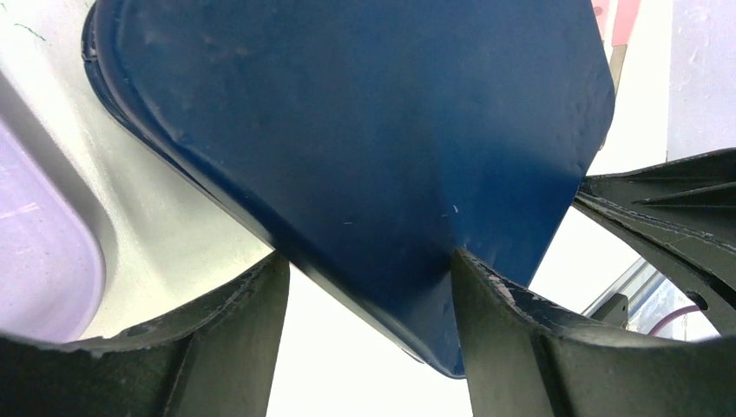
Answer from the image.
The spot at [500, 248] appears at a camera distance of 16.5 cm.
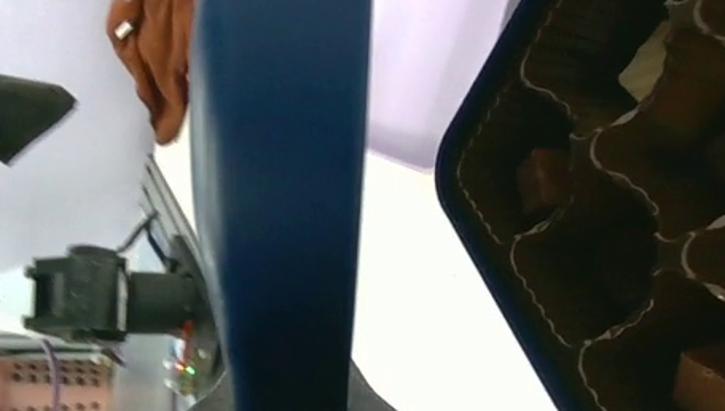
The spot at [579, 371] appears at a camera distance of 19.7 cm.
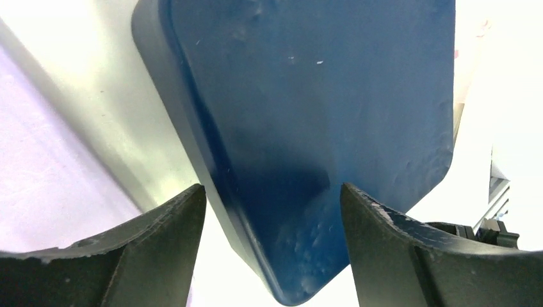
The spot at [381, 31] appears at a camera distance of 13.9 cm.
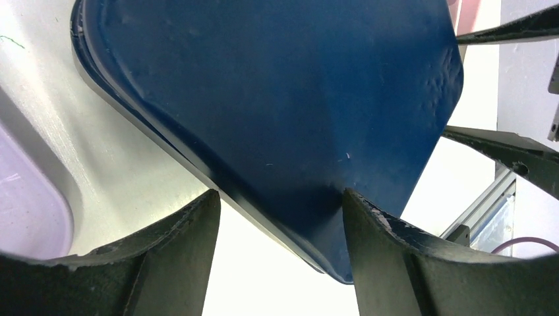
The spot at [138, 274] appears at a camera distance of 6.5 cm.
